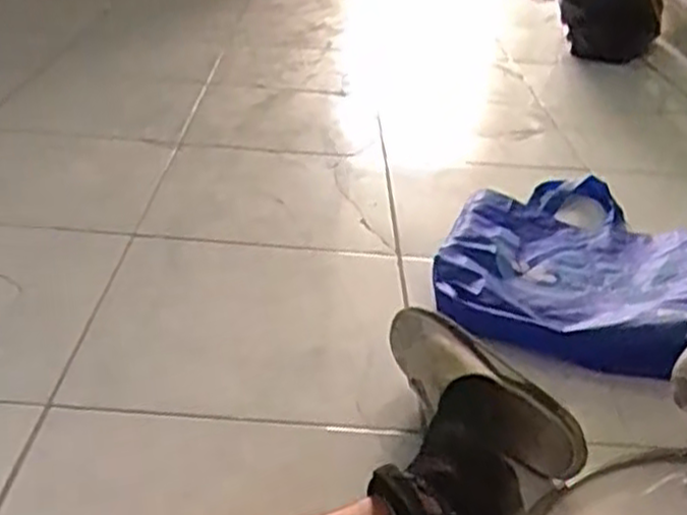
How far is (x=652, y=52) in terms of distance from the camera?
96.67 inches

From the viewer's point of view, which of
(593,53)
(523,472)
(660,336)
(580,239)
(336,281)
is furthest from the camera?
(593,53)

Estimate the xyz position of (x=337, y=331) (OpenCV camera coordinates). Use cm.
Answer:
(-0.8, 9.5, 102.2)

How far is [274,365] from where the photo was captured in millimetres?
953

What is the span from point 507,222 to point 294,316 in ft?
1.44

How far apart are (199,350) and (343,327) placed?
7.50 inches

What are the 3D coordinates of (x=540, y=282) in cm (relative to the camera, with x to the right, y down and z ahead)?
(28.9, 3.7, 117.3)

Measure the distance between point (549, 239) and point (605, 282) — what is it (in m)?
0.13

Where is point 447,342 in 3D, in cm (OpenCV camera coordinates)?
(11.2, 9.2, 85.9)

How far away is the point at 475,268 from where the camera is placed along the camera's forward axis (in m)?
1.13

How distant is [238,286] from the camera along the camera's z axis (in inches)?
44.24

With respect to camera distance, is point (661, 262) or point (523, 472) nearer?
point (523, 472)

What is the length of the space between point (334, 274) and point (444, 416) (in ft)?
1.43

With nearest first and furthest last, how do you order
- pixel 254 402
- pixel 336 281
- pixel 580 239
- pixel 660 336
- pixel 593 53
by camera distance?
1. pixel 254 402
2. pixel 660 336
3. pixel 336 281
4. pixel 580 239
5. pixel 593 53

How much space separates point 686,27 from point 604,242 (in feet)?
4.23

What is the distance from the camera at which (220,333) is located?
99.8 cm

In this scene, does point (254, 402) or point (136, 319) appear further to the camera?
point (136, 319)

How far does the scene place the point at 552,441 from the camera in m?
0.77

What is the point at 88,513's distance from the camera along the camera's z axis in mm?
736

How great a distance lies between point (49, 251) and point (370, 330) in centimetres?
50.7

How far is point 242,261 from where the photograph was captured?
3.933ft

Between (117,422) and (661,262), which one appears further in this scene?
(661,262)

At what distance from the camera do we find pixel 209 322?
1025mm
